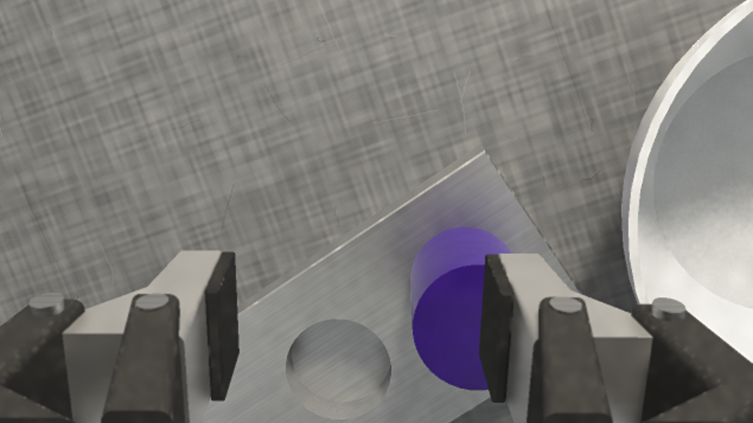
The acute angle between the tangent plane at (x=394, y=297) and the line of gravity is 90 deg.
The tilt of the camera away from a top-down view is 13 deg.
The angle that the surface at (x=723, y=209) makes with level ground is 0 deg.
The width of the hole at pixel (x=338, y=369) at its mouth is 1.1 inches.
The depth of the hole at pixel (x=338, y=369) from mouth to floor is 0.4 inches.
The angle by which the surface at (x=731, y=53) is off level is 57 deg.
